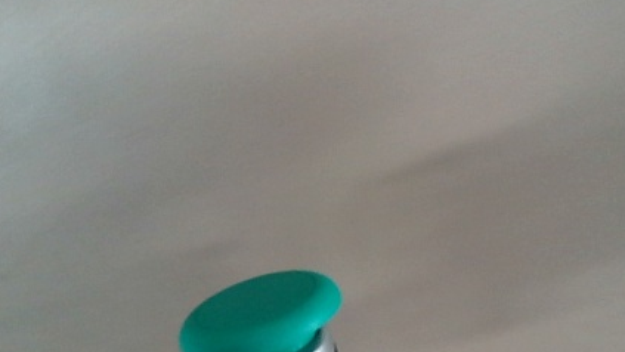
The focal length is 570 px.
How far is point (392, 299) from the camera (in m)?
0.22
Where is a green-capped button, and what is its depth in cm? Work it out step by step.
Location: (250, 327)
Opposite edges: (180, 334), (337, 308)
Apparent span = sqrt((337 - 180)^2 + (334 - 308)^2) = 159 px
Real span ≈ 3.6 cm
Distance = focal length * real span / apparent span = 570 * 3.6 / 159 = 12.9 cm
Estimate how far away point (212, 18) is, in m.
0.18
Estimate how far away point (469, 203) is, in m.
0.20
